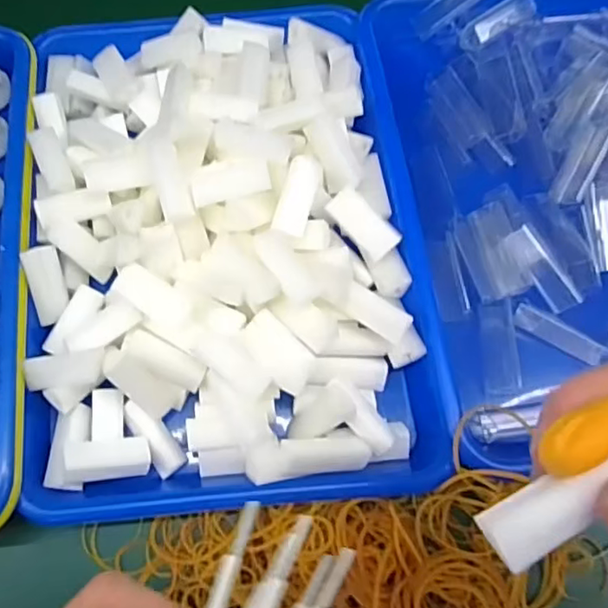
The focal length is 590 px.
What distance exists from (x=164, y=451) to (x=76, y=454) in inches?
1.89

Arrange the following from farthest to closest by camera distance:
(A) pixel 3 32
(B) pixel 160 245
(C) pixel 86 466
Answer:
1. (A) pixel 3 32
2. (B) pixel 160 245
3. (C) pixel 86 466

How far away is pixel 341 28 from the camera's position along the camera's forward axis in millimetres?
424

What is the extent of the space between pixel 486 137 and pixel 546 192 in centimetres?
5.2

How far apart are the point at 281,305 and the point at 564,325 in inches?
6.68

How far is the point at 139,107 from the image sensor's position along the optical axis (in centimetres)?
36.7

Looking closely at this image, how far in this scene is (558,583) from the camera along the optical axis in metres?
0.342

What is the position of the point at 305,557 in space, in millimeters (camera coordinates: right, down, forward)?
(-1, 125, 304)

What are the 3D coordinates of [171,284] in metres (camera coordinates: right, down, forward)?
(-0.077, -0.011, 0.334)

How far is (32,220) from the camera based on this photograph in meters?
0.345

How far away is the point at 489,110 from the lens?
0.415 m

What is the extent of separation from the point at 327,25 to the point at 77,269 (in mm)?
249

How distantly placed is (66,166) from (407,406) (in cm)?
25.5

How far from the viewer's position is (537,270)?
38.0 centimetres

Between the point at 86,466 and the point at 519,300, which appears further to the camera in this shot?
the point at 519,300

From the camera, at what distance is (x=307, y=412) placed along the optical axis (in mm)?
341

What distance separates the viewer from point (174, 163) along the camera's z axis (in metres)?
0.344

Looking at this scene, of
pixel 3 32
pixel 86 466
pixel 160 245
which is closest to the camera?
pixel 86 466

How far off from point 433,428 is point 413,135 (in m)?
0.197

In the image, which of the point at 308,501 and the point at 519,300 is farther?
the point at 519,300

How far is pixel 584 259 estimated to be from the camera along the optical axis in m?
0.385

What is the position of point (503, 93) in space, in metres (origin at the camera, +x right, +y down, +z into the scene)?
(0.132, -0.142, 0.416)

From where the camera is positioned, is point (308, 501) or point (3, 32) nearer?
point (308, 501)
